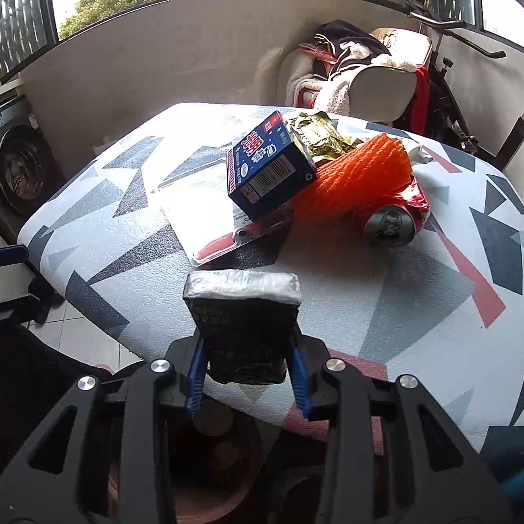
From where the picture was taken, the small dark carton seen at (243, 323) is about 0.095 metres away.
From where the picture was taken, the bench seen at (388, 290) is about 0.192 metres away.
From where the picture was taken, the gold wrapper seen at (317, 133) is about 0.259 metres away.
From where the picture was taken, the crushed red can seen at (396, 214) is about 0.186 metres away.
